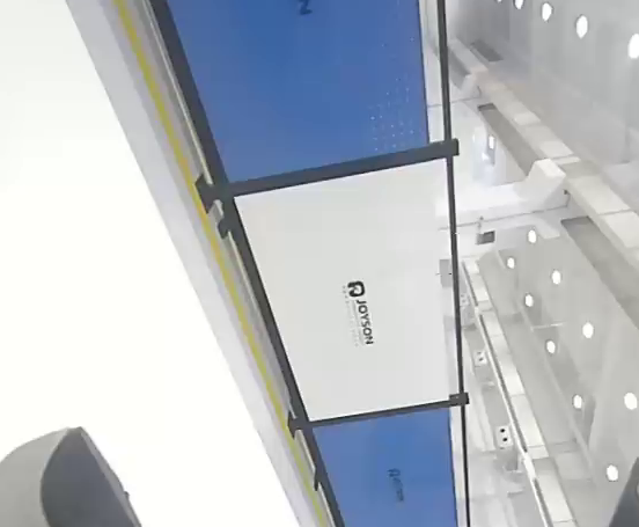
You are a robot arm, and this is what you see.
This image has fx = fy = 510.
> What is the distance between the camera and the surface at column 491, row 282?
about 6.715 meters
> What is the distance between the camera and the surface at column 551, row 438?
about 5.235 meters
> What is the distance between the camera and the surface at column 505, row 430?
about 5.289 meters
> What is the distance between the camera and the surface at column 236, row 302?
about 2.150 meters
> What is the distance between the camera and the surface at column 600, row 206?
about 5.554 meters
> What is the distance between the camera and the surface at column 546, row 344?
about 6.004 meters
